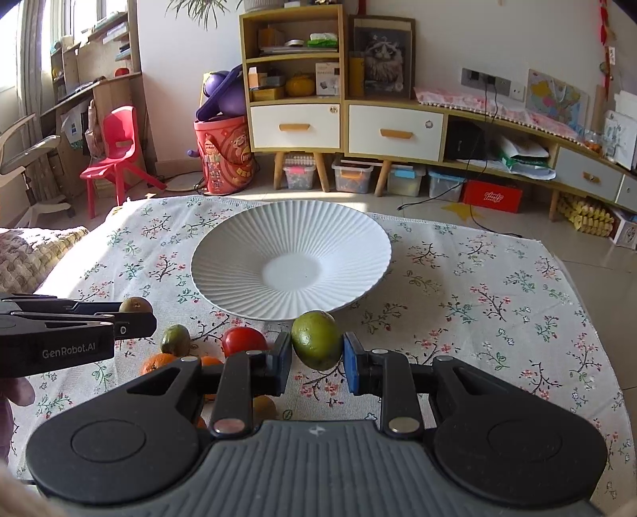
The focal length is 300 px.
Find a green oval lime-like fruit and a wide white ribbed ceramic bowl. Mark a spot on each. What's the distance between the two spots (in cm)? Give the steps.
Green oval lime-like fruit: pixel (317, 340), depth ≈ 13.2 cm
Wide white ribbed ceramic bowl: pixel (239, 275), depth ≈ 30.7 cm
Difference in the image plane ≈ 8.6 cm
Depth difference = 30.7 − 13.2 = 17.5 cm
Straight-line distance = √(difference in the image plane² + depth difference²) = √(8.6² + 17.5²) = 19.5 cm
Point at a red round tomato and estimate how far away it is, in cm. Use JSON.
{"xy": [244, 341], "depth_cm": 22.6}
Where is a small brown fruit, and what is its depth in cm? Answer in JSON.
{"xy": [265, 406], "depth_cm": 18.9}
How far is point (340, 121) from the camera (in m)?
1.011
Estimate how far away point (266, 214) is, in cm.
37.3
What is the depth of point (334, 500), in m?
0.037
